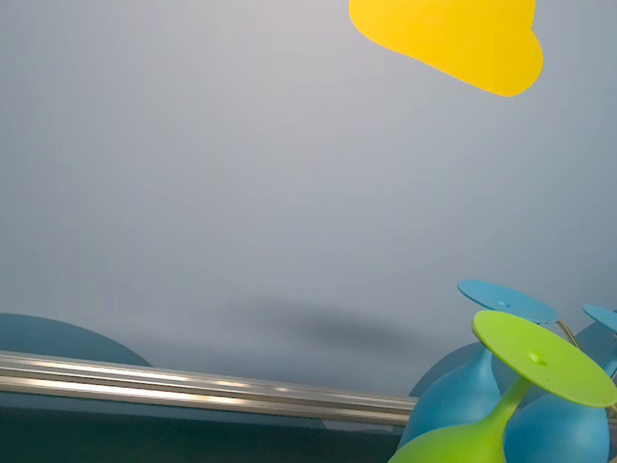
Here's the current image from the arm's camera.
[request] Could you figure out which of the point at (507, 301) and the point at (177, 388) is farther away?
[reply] the point at (177, 388)
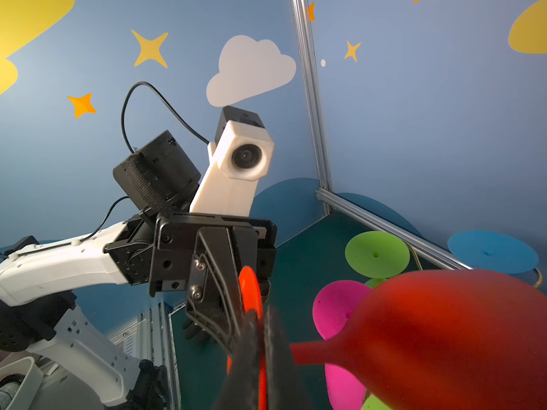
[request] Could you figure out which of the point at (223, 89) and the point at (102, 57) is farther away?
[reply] the point at (223, 89)
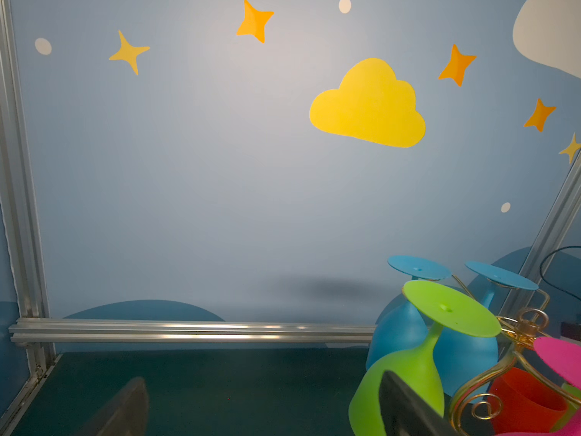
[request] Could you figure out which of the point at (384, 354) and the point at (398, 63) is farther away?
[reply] the point at (398, 63)
